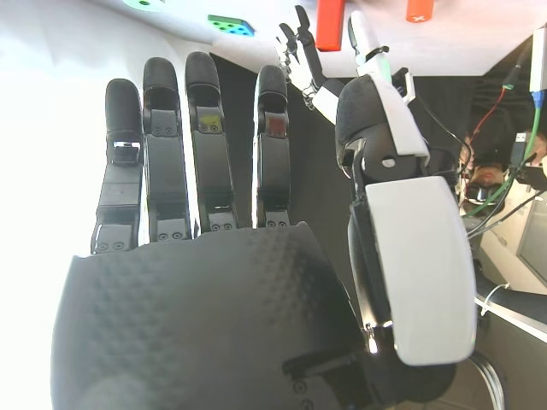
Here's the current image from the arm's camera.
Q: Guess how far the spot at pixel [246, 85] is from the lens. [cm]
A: 81.9 cm
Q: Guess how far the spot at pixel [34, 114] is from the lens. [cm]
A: 35.2 cm
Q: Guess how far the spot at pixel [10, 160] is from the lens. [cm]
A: 33.5 cm
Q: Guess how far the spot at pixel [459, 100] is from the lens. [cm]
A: 88.7 cm
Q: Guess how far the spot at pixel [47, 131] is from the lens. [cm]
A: 36.7 cm
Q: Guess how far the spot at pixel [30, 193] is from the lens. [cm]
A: 35.8 cm
